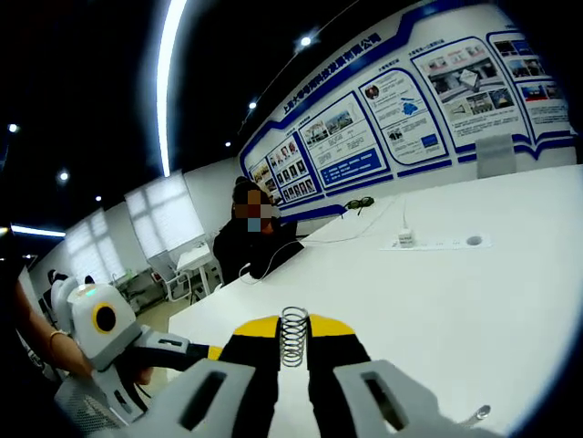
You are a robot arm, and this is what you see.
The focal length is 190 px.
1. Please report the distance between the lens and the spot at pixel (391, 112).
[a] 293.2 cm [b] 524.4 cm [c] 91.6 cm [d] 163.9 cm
[d] 163.9 cm
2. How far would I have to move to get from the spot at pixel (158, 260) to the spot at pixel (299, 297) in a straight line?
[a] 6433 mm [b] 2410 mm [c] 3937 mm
[b] 2410 mm
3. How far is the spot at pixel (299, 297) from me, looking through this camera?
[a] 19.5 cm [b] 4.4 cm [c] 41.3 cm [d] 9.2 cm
[c] 41.3 cm
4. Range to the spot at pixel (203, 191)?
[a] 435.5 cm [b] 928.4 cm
[a] 435.5 cm
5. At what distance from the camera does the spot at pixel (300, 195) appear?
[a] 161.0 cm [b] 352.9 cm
[b] 352.9 cm
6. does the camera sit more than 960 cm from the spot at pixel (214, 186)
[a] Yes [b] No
[b] No
